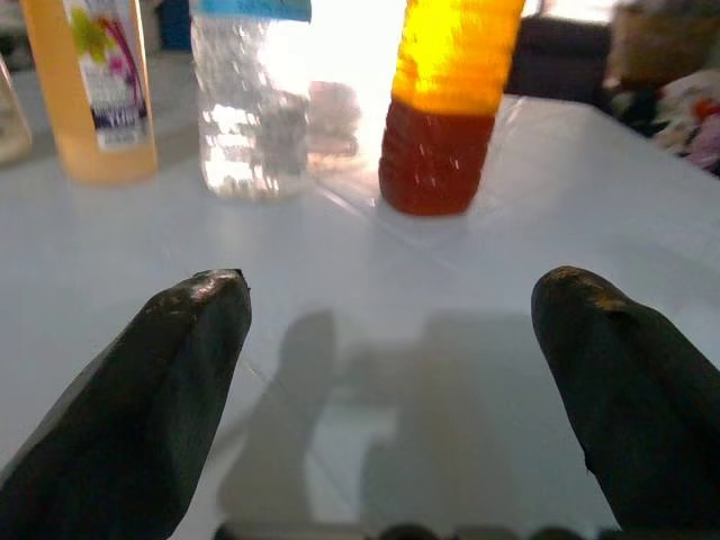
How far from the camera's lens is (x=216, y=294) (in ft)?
0.28

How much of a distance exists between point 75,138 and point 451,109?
0.652 ft

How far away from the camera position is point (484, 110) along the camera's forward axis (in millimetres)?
240

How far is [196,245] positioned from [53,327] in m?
0.07

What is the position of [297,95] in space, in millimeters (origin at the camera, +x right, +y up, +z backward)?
(-32, 86, -227)

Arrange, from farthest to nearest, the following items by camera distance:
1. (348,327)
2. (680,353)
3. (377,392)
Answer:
(348,327) → (377,392) → (680,353)

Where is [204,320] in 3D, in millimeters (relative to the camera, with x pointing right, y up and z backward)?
(-27, -9, -76)

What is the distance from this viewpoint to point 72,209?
242 mm

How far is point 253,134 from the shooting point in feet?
0.77

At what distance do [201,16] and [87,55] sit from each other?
5.8 centimetres

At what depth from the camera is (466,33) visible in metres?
0.22

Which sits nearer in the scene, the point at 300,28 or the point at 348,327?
the point at 348,327

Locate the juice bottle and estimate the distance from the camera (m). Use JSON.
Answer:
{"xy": [450, 100], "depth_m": 0.234}

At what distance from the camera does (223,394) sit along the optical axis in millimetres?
88

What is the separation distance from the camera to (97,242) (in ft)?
0.71

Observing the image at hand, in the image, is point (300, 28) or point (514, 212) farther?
point (514, 212)

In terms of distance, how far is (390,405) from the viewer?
0.14m

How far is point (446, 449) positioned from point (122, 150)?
8.81 inches
